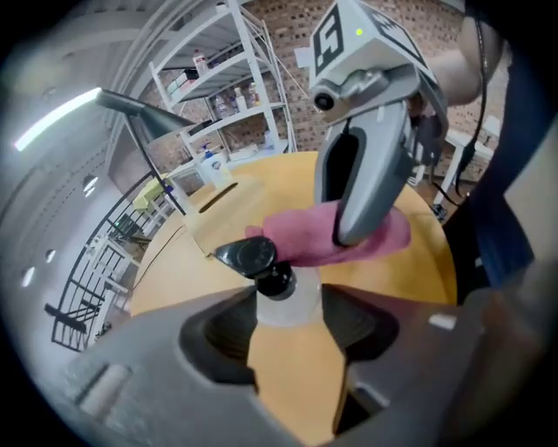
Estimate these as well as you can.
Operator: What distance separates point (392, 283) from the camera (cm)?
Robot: 16.3 cm.
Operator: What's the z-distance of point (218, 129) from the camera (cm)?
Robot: 146.0 cm.
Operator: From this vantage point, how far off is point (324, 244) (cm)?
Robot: 10.5 cm.
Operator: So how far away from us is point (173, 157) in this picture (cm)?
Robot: 197.9 cm.
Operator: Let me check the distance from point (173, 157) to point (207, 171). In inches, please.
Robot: 104.5 in.
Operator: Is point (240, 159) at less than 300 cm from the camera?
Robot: Yes.
